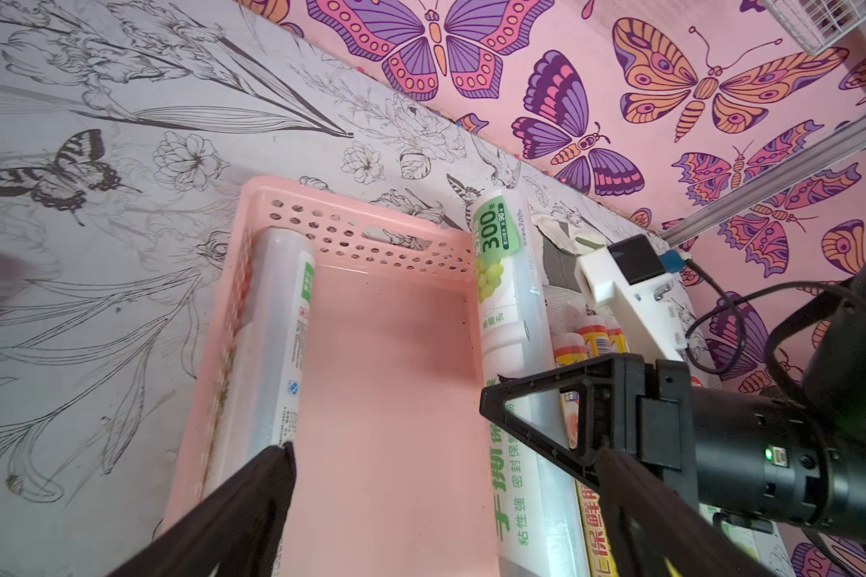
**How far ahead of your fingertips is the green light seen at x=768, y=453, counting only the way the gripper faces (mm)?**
37

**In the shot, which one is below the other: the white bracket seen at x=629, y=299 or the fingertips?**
the fingertips

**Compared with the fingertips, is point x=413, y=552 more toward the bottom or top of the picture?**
bottom

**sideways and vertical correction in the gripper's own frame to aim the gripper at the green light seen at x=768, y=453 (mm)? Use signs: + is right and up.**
(148, -45)

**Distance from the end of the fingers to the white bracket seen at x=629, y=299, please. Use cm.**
14.0

